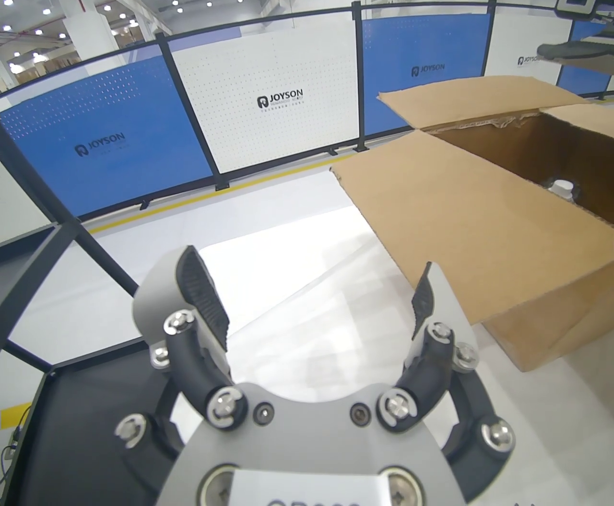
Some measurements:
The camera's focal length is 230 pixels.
Between the spot at pixel 546,127 and the spot at pixel 216,227, the one more in the foreground is the spot at pixel 546,127.
The spot at pixel 287,75 has a depth from the camera of 1.86 m.
The distance from the camera to the spot at pixel 243,86 minus the distance to the spot at pixel 176,318 comes out to 1.73 m.
From the viewpoint of this photo, the spot at pixel 378,114 is 2.35 m away.
The camera sees the spot at pixel 275,256 at a depth of 0.39 m.
A straight line from the spot at pixel 216,227 to the spot at pixel 546,127 would be 1.77 m long.
The spot at pixel 243,86 lies at a distance from the spot at pixel 275,256 of about 2.03 m.
From the spot at pixel 378,114 to the spot at pixel 176,318 it is 2.80 m.
